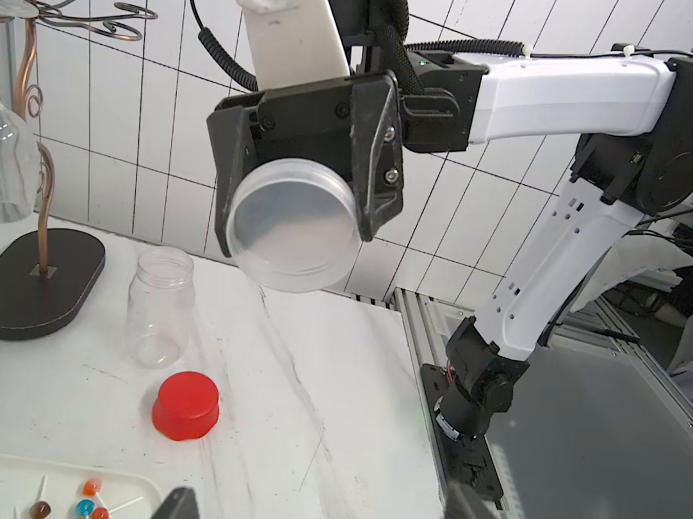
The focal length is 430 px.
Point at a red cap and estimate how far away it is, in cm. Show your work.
Position in the image: (187, 402)
Opposite edges: (153, 406), (218, 406)
Apparent size = 218 - 153 = 65 px
Real size ≈ 6.7 cm
Distance from the camera = focal length · real size / apparent size = 430 · 6.7 / 65 = 44.3 cm
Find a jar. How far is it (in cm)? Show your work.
Position in the image: (161, 288)
Opposite edges: (128, 305), (192, 310)
Apparent size = √((192 - 128)² + (310 - 305)²) = 64 px
Real size ≈ 7.3 cm
Distance from the camera = focal length · real size / apparent size = 430 · 7.3 / 64 = 49.0 cm
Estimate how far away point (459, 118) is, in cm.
31.7
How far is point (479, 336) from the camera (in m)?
0.526
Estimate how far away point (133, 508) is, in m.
0.391
